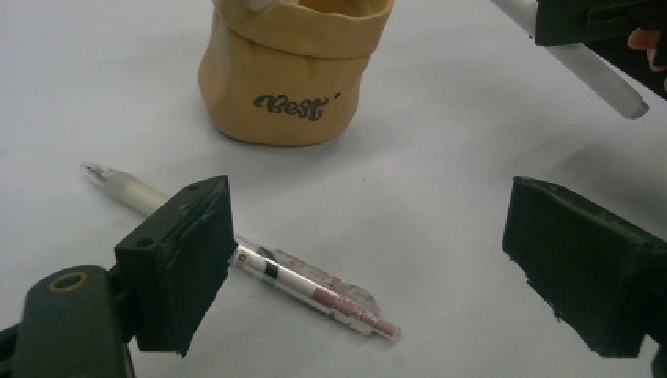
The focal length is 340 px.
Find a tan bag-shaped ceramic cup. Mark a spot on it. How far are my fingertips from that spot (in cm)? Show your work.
Where the fingertips would meet: pixel (363, 194), depth ≈ 11.2 cm
Tan bag-shaped ceramic cup: pixel (283, 65), depth ≈ 14.1 cm
Ahead = object depth - fingertip depth = 14.1 - 11.2 = 2.9 cm
Right of the fingertips ≈ -3.0 cm
Down from the fingertips ≈ -5.3 cm
Distance = √(ahead² + right² + down²) = √(2.9² + (-3.0)² + (-5.3)²) = 6.7 cm
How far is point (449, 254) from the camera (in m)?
0.173
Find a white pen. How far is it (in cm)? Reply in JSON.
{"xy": [339, 298], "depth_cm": 13.7}
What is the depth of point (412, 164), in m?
0.205
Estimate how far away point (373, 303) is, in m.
0.143
